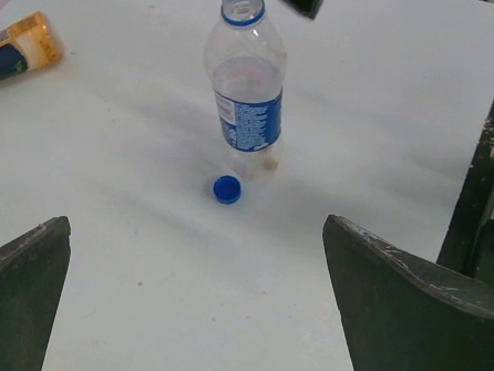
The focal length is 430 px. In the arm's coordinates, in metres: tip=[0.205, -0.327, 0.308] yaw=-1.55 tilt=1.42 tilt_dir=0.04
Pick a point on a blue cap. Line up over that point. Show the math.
Blue cap: at (226, 188)
Spot straight below the gripper: (247, 354)
Error right in the image: about -0.013 m
Error up in the image: about 0.167 m
Image right, in the arm's axes = (cos(yaw), sin(yaw)) = (cos(-1.55), sin(-1.55)) = (0.021, -1.000)
Image up, in the arm's axes = (-sin(yaw), cos(yaw)) = (1.000, 0.021)
Move = error right * image right + error up * image up = -0.013 * (0.021, -1.000) + 0.167 * (1.000, 0.021) = (0.167, 0.017) m
Goal = tip + move = (0.205, -0.327) + (0.167, 0.017) = (0.372, -0.310) m
Length of the move = sqrt(0.167^2 + 0.017^2) = 0.168 m
Lined up already (within 0.02 m)? 0.168 >= 0.02, so no
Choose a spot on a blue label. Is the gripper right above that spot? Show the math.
Blue label: at (250, 125)
Spot straight below the gripper: (247, 354)
Error right in the image: about 0.020 m
Error up in the image: about 0.172 m
Image right, in the arm's axes = (cos(yaw), sin(yaw)) = (cos(-1.55), sin(-1.55)) = (0.021, -1.000)
Image up, in the arm's axes = (-sin(yaw), cos(yaw)) = (1.000, 0.021)
Move = error right * image right + error up * image up = 0.020 * (0.021, -1.000) + 0.172 * (1.000, 0.021) = (0.172, -0.016) m
Goal = tip + move = (0.205, -0.327) + (0.172, -0.016) = (0.377, -0.343) m
Length of the move = sqrt(0.172^2 + (-0.016)^2) = 0.173 m
Lined up (within 0.02 m)? 0.173 >= 0.02, so no
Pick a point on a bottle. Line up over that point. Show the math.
Bottle: at (244, 55)
Spot straight below the gripper: (247, 354)
Error right in the image: about 0.020 m
Error up in the image: about 0.179 m
Image right, in the arm's axes = (cos(yaw), sin(yaw)) = (cos(-1.55), sin(-1.55)) = (0.021, -1.000)
Image up, in the arm's axes = (-sin(yaw), cos(yaw)) = (1.000, 0.021)
Move = error right * image right + error up * image up = 0.020 * (0.021, -1.000) + 0.179 * (1.000, 0.021) = (0.179, -0.016) m
Goal = tip + move = (0.205, -0.327) + (0.179, -0.016) = (0.384, -0.343) m
Length of the move = sqrt(0.179^2 + (-0.016)^2) = 0.180 m
Lined up already (within 0.02 m)? 0.180 >= 0.02, so no
